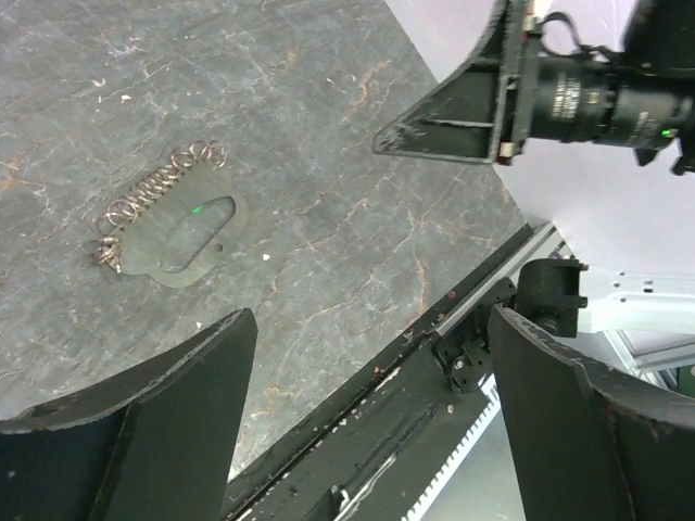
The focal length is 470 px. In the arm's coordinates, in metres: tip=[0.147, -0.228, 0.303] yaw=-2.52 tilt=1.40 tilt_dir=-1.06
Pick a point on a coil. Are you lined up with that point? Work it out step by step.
Coil: at (128, 206)
Going straight down, the gripper lands at: (162, 432)
Gap right in the image ≈ -0.066 m
Gap up in the image ≈ 0.184 m
Image right, in the arm's axes = (cos(yaw), sin(yaw)) = (cos(-2.52), sin(-2.52)) = (-0.813, -0.582)
Image up, in the arm's axes = (-sin(yaw), cos(yaw)) = (0.582, -0.813)
Move = gap right * image right + gap up * image up = -0.066 * (-0.813, -0.582) + 0.184 * (0.582, -0.813) = (0.161, -0.111) m
Goal = tip + move = (0.147, -0.228) + (0.161, -0.111) = (0.308, -0.339) m
Length of the move = sqrt(0.161^2 + (-0.111)^2) = 0.196 m
Lined up (within 0.02 m)? 0.196 >= 0.02, so no
